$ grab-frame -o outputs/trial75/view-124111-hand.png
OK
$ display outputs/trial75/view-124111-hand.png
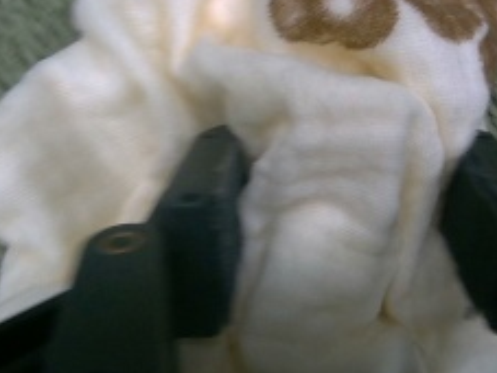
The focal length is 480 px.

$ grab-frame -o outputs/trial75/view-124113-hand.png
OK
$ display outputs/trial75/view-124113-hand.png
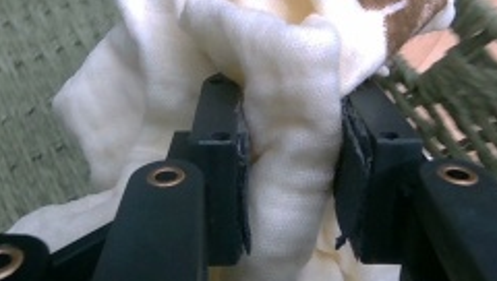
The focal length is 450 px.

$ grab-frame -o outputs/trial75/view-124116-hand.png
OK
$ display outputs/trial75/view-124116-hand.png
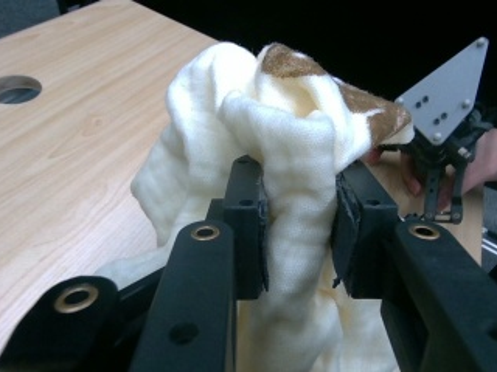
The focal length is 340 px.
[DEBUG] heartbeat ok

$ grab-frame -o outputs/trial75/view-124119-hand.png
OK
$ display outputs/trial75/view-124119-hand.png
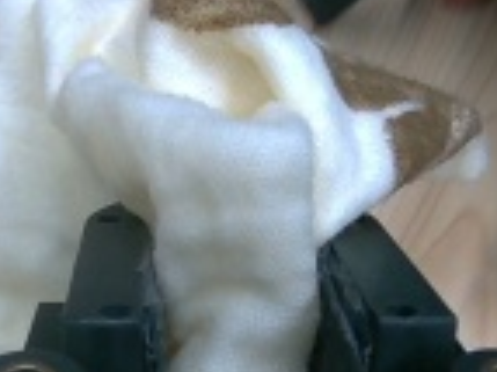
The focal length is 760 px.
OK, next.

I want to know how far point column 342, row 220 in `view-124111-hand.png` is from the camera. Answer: 93 mm
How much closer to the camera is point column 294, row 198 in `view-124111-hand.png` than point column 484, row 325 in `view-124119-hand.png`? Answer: 97 mm
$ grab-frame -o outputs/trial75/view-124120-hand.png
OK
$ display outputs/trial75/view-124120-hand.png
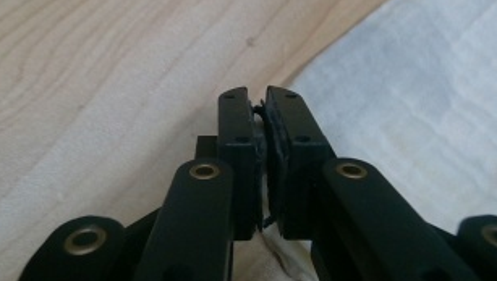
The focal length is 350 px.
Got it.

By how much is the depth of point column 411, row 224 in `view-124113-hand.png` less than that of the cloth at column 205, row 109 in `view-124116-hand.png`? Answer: 40 mm
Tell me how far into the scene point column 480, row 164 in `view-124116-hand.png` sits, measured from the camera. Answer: 307 mm
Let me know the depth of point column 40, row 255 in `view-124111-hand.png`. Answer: 100 mm
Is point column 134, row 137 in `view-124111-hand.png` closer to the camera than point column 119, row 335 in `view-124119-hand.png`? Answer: no
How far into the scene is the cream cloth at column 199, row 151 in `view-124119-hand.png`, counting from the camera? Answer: 91 mm
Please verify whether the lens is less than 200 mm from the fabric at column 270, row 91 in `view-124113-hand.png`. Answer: yes
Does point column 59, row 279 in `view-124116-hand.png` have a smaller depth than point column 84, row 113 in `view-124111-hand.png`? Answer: no
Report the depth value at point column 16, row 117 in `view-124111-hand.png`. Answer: 101 mm
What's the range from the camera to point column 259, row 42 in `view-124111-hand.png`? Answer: 97 mm
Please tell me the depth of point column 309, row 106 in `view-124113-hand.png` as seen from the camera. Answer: 91 mm
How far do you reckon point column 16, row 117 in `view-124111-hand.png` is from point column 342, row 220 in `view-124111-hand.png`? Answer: 69 mm
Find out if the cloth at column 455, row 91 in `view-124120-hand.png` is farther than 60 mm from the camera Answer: yes
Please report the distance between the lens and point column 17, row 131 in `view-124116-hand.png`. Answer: 340 mm
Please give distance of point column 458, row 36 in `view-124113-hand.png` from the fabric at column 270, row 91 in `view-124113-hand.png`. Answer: 101 mm
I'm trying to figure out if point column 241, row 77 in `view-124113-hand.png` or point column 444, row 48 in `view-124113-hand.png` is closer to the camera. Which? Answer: point column 241, row 77 in `view-124113-hand.png`
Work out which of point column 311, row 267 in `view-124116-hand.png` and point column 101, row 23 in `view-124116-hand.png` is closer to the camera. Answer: point column 311, row 267 in `view-124116-hand.png`
